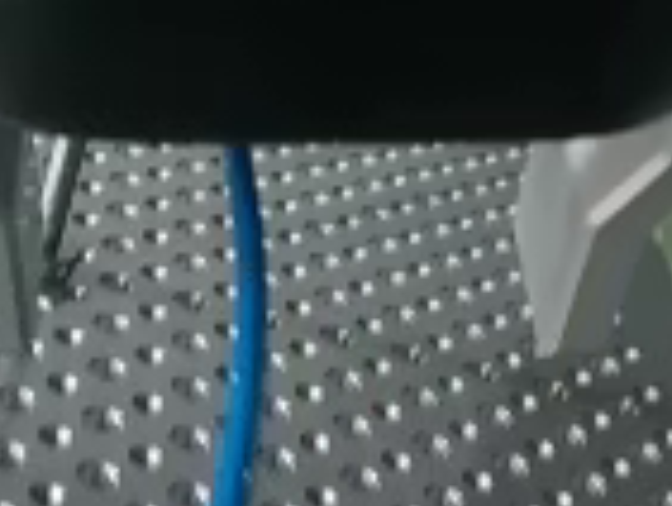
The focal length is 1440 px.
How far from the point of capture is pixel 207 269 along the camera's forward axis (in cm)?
39.1

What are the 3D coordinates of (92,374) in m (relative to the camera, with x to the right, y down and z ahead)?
(-0.056, 0.028, 0.331)

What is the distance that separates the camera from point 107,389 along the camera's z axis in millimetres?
328

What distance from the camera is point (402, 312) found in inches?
16.12

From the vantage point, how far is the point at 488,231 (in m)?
0.475

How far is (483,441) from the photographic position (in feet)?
1.185

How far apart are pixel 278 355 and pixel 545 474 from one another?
0.071 meters

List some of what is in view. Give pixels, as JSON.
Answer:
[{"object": "blue cable", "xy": [231, 465]}]

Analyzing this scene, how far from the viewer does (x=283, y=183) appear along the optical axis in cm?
45.8

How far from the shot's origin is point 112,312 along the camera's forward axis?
35.7 centimetres

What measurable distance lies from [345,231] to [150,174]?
0.203 feet

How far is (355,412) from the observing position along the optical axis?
1.160 feet

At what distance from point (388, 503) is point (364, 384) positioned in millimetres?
48

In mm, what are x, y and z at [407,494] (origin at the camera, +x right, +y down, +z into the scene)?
(16, 55, 331)
